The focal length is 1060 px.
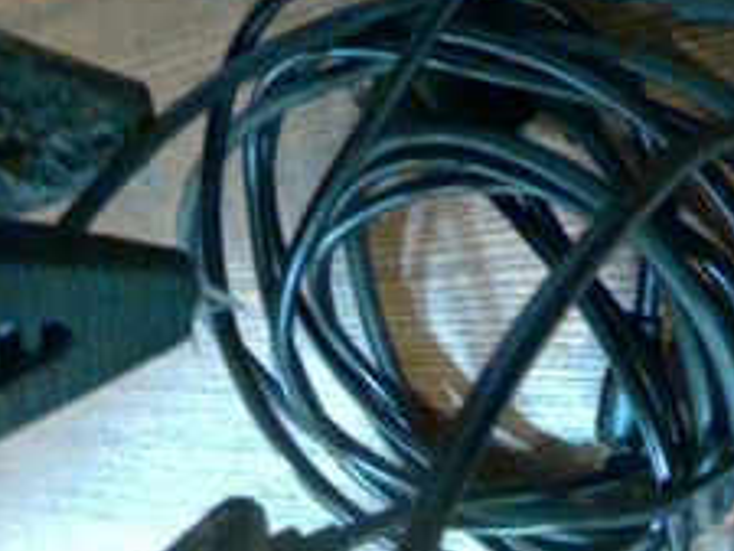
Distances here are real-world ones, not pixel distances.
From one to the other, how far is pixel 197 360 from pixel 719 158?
0.518 feet

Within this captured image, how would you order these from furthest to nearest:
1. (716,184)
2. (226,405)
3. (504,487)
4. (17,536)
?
1. (17,536)
2. (226,405)
3. (504,487)
4. (716,184)

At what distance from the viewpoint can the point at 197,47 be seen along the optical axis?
0.729 ft

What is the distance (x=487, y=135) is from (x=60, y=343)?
0.212 ft

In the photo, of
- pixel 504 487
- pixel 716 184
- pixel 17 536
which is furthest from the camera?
pixel 17 536

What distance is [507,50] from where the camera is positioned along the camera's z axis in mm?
147

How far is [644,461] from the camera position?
6.62 inches

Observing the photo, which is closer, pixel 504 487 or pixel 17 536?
pixel 504 487

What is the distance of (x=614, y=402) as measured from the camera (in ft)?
0.550

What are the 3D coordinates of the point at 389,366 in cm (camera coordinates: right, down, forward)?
(0.5, 1.8, 21.2)

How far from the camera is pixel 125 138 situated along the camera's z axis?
16.2 centimetres

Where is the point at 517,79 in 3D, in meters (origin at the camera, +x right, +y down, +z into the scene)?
(0.022, -0.029, 0.151)

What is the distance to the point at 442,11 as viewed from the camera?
0.142m

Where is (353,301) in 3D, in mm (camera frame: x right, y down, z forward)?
(-2, 5, 216)

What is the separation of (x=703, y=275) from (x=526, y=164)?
30mm

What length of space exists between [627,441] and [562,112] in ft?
0.178

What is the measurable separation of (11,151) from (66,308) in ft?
0.144

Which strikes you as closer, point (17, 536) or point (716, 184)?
point (716, 184)

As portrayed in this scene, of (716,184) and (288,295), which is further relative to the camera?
(288,295)

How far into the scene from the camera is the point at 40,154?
15.9 cm

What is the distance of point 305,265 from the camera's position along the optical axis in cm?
19.2

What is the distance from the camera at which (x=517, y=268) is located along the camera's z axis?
185mm
